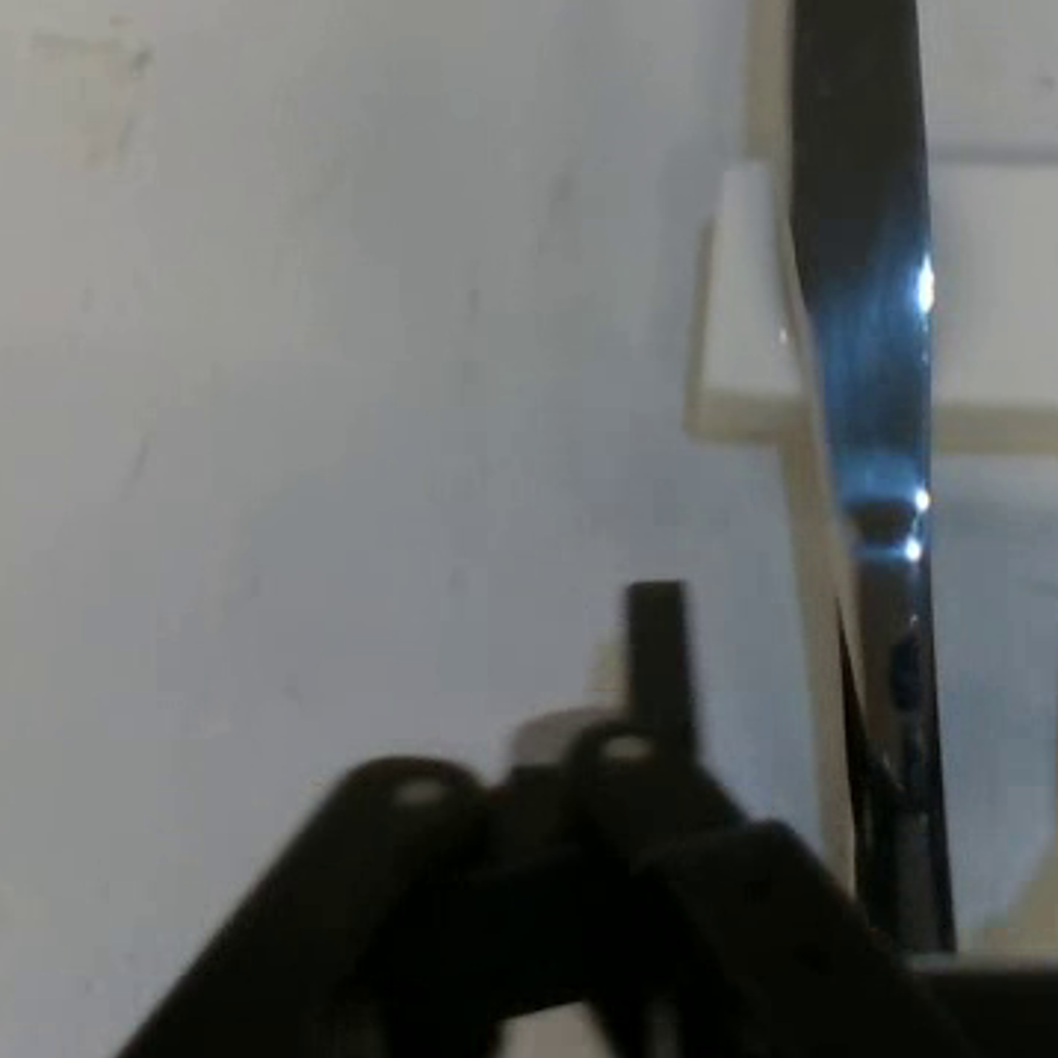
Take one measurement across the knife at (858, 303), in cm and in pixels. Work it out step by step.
True size ≈ 1.5 cm
Endpoints: (806, 307), (933, 299)
Size in the image = √((933 − 806)² + (307 − 299)²) = 127 px
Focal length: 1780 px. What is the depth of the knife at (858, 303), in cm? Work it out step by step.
Distance = focal length × true size / size in the image = 1780 × 1.5 / 127 = 21.0 cm
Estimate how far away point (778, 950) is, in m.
0.102
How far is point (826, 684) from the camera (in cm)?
22.0
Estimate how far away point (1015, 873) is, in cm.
20.9
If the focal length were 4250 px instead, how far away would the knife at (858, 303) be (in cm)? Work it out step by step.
Distance = focal length × true size / size in the image = 4250 × 1.5 / 127 = 50.2 cm
